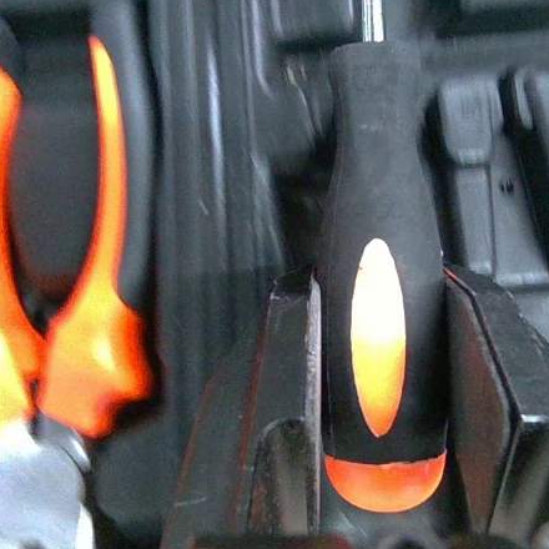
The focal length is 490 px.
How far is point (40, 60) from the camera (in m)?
0.12
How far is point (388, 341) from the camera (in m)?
0.08
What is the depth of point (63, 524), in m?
0.10
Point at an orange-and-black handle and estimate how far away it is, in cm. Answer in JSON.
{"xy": [379, 261], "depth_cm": 7.8}
